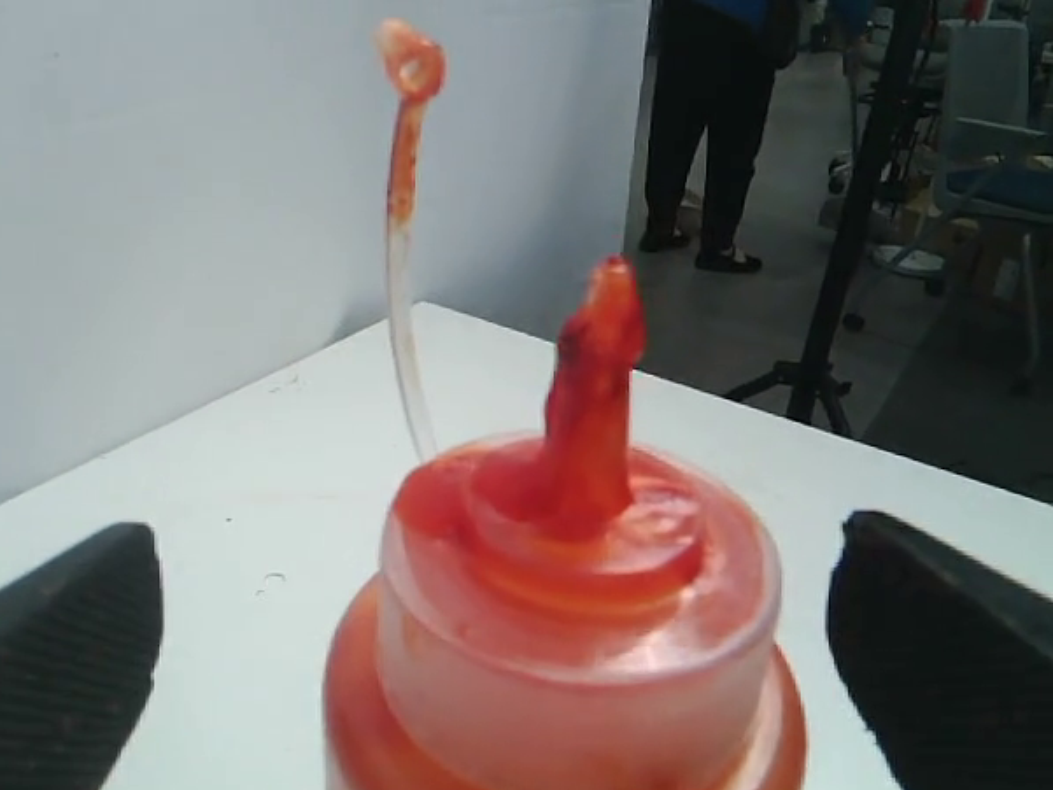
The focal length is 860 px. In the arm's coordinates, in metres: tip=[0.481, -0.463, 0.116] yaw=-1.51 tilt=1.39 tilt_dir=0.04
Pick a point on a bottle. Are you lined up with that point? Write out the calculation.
Bottle: at (556, 664)
Spot straight below the gripper: (501, 611)
Error right in the image ≈ 0.004 m
Error up in the image ≈ -0.019 m
Image right, in the arm's axes = (cos(yaw), sin(yaw)) = (cos(-1.51), sin(-1.51)) = (0.061, -0.998)
Image up, in the arm's axes = (-sin(yaw), cos(yaw)) = (0.998, 0.061)
Move = error right * image right + error up * image up = 0.004 * (0.061, -0.998) + (-0.019) * (0.998, 0.061) = (-0.019, -0.005) m
Target = tip + move = (0.481, -0.463) + (-0.019, -0.005) = (0.462, -0.468) m
Distance to move = sqrt((-0.019)^2 + (-0.005)^2) = 0.01965 m
Lined up (within 0.02 m)? 0.01965 < 0.02, so yes
